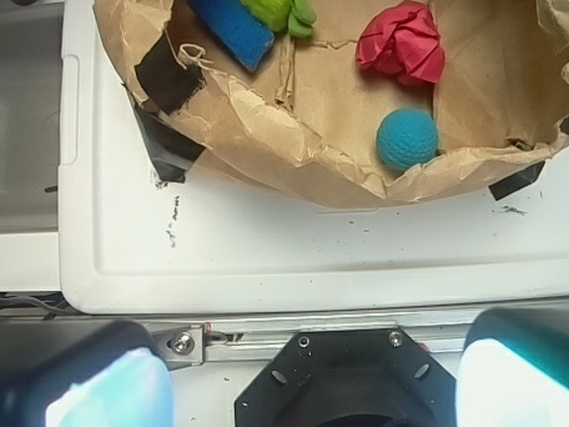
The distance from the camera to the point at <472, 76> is 28 cm.
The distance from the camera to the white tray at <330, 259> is 28 cm.
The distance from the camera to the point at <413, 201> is 17 cm.
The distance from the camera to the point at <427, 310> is 27 cm.
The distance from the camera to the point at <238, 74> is 29 cm.
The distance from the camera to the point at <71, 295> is 29 cm.
